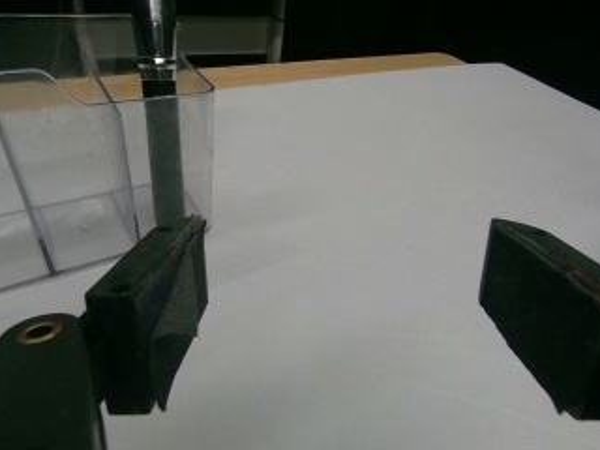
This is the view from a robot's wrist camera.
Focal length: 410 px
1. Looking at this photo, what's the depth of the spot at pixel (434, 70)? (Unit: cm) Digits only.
52.6
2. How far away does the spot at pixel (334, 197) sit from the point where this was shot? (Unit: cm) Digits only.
28.3
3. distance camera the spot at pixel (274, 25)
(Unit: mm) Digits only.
1693
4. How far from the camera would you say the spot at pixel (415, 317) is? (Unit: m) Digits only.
0.212
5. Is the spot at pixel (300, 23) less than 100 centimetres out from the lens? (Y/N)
N
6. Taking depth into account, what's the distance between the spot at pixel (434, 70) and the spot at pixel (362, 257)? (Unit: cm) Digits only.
38.6
